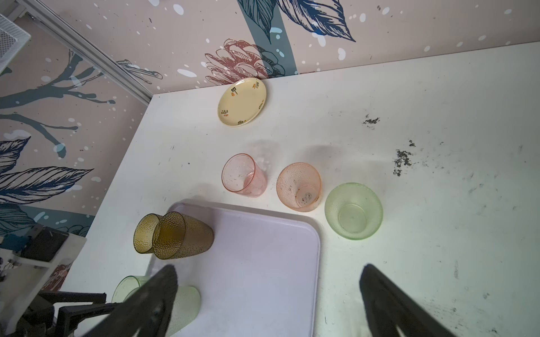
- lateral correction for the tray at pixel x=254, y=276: Left.
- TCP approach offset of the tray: 16.7cm.
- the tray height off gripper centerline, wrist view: Down by 24.0cm.
